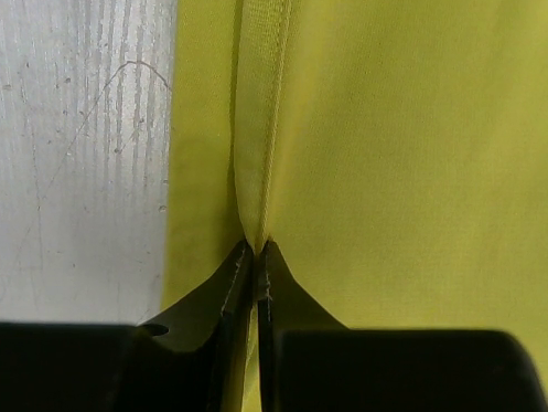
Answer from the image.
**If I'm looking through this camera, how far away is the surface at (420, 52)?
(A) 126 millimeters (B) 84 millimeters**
(A)

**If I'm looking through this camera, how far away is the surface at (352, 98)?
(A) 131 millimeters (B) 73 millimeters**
(A)

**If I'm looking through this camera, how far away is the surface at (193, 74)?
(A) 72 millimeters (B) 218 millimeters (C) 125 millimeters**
(C)

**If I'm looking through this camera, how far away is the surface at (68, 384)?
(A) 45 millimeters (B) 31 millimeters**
(B)

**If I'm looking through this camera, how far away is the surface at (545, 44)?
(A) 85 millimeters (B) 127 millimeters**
(B)

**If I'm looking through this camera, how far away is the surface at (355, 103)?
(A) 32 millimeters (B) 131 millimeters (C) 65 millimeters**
(B)

